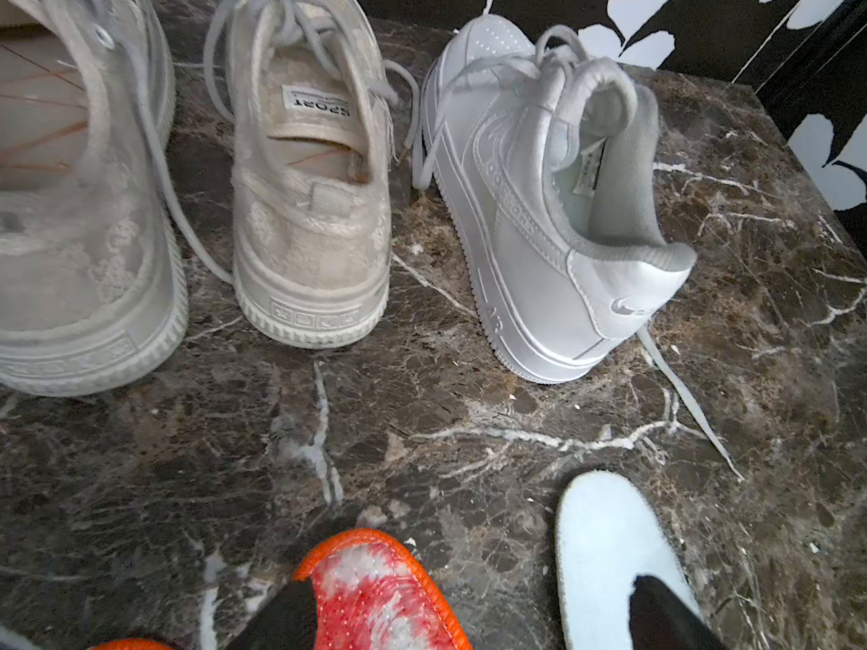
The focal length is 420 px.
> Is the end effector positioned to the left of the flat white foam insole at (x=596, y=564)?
Yes
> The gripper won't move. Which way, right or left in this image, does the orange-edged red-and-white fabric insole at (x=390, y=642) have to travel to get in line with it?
Right
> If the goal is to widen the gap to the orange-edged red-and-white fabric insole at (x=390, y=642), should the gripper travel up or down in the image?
Up
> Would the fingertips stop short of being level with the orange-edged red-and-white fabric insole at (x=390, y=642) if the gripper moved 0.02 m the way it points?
Yes
